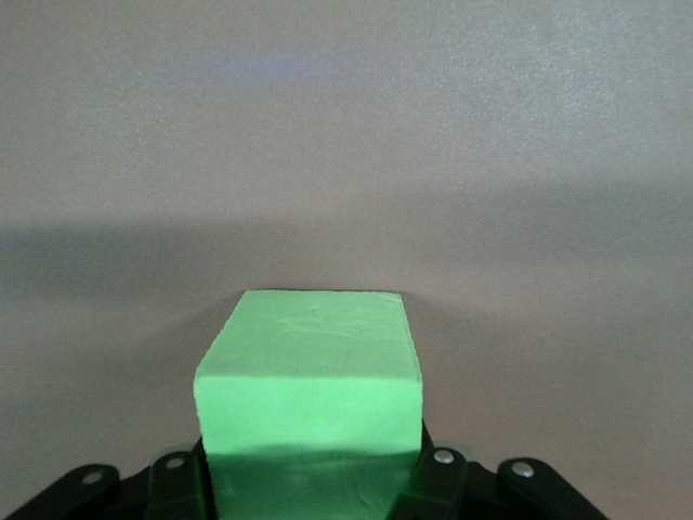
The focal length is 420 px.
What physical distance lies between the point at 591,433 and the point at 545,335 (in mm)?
55

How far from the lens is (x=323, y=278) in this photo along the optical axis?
0.167 metres

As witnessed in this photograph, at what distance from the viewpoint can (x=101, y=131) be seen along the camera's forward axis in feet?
0.507

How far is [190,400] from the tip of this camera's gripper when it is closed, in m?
0.060

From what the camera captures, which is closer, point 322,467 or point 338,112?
point 322,467

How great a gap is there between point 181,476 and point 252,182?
0.328 ft

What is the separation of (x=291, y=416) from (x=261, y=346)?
0.023 m

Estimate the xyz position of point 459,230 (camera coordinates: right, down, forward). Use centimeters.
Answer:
(4.3, -1.2, 16.5)

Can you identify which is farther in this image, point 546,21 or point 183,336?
point 183,336

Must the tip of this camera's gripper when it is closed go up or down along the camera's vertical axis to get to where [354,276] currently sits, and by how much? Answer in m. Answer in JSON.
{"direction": "up", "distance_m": 0.054}

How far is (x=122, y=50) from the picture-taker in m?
0.148

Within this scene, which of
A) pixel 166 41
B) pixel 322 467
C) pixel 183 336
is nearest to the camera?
pixel 322 467

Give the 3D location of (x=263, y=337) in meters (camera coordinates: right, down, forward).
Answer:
(-0.026, 0.023, 0.125)

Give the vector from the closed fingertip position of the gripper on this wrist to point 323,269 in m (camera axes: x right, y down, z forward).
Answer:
(0.001, -0.057, 0.002)

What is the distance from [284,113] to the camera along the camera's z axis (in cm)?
15.4

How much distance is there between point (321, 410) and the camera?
0.107 m

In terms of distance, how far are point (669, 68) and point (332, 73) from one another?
0.123 m

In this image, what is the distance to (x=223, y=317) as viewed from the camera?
0.171 m

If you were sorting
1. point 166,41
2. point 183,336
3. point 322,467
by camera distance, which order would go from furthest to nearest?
point 183,336 > point 166,41 > point 322,467

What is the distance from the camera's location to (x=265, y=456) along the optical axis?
110 millimetres

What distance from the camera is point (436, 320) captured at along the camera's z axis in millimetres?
173

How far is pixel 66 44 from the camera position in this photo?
5.82 inches

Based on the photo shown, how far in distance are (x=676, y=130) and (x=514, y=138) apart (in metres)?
0.062

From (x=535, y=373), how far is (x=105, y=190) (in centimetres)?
19.0

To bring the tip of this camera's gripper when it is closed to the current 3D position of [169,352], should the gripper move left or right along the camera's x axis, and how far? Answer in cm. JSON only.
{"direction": "left", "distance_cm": 6.5}

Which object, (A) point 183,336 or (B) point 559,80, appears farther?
(A) point 183,336

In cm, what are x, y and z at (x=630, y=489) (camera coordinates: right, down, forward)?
(13.1, 10.6, 19.4)
